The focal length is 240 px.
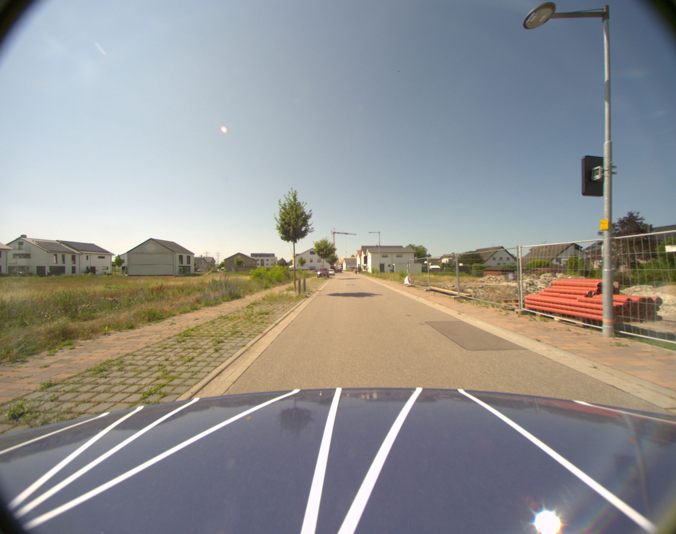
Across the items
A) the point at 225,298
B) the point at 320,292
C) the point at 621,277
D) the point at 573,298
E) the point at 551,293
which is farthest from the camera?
the point at 621,277

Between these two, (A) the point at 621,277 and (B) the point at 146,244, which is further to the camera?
(B) the point at 146,244

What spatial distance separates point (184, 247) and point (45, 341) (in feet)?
244

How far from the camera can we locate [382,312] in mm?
8686

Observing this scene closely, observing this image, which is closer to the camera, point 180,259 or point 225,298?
point 225,298

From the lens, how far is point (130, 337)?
5592mm

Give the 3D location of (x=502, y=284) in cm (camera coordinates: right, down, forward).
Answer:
(1518, 133, 2212)

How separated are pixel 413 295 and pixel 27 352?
1273 centimetres

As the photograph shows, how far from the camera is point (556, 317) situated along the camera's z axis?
18.8ft

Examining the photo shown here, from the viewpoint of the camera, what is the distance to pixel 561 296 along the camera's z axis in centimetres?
576

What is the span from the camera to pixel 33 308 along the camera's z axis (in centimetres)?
1033

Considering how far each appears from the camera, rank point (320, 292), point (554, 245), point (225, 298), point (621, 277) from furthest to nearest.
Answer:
point (554, 245), point (621, 277), point (320, 292), point (225, 298)

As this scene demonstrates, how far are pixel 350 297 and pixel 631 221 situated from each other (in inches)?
1517

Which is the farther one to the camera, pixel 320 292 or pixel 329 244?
pixel 329 244

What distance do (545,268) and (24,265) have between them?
107256mm

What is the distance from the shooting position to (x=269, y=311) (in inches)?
349

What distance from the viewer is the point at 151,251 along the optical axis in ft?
197

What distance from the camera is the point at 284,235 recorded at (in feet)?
45.4

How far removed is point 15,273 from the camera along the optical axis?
47811mm

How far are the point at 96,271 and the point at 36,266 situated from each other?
9932 millimetres

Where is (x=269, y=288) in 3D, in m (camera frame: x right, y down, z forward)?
(-5.21, 1.37, 17.63)

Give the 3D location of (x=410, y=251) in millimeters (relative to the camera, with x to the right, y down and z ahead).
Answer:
(19593, -4972, 65141)

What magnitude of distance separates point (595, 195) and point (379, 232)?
29125 millimetres
